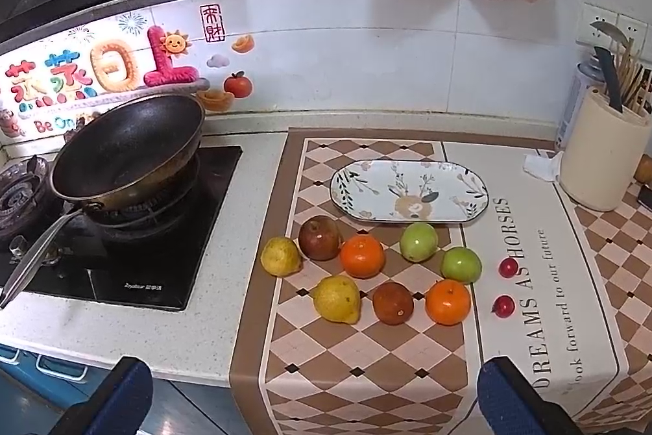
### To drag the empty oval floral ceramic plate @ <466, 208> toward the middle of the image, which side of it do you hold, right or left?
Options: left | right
left

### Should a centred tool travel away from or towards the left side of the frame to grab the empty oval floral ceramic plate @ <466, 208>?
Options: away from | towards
away from

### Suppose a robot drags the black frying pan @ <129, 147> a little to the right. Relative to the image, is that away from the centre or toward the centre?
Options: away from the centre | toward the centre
toward the centre

